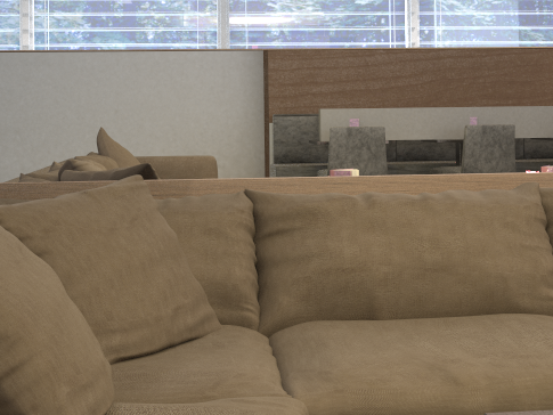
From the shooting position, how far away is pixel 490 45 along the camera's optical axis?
9.25 m

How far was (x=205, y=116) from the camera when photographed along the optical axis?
249 centimetres

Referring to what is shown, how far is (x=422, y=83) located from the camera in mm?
2528

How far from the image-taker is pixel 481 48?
2.53 metres

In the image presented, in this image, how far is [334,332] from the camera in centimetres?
207

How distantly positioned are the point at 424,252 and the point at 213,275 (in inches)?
18.0

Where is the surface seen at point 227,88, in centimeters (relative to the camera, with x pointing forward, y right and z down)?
(249, -12, -30)

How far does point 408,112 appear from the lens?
8.30 feet

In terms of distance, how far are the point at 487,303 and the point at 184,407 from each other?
0.87m

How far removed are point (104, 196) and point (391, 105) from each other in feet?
2.74

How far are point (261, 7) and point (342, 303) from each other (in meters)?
7.14

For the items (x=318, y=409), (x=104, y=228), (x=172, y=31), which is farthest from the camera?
(x=172, y=31)

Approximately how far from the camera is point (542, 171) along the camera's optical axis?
2.58 metres

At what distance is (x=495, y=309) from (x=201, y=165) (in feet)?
2.58

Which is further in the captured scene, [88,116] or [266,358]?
[88,116]

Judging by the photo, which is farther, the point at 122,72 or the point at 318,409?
the point at 122,72

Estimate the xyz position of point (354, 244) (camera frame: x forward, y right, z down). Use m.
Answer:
(2.21, 0.17, 0.08)

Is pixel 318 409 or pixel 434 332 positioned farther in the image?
pixel 434 332

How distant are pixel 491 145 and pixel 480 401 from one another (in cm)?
98

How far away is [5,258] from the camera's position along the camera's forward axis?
147 cm

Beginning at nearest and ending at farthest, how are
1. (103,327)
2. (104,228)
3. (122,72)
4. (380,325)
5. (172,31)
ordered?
(103,327)
(104,228)
(380,325)
(122,72)
(172,31)

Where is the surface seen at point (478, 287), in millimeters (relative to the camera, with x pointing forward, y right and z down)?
(2209, 437, 172)

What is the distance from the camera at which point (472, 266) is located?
7.26 feet
